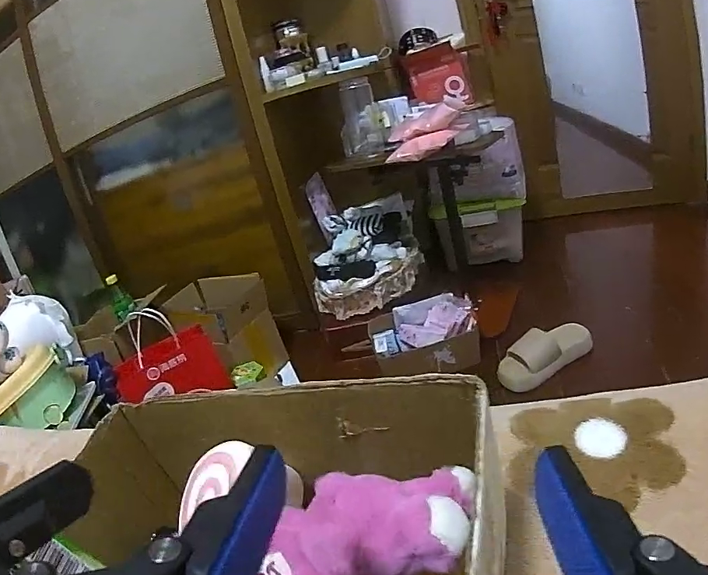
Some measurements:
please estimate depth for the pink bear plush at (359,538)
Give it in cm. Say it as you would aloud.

Fifteen centimetres

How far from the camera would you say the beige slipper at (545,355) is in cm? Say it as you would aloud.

Ninety-six centimetres

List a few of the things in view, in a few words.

Cardboard boxes, plush toy, slipper, red bag, shelves, door

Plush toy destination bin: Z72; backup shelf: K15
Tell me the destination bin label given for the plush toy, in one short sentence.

The plush toy's destination bin is Z72.

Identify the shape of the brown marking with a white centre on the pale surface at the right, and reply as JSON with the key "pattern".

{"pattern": "flower"}

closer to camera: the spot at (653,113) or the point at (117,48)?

The point at (117,48)

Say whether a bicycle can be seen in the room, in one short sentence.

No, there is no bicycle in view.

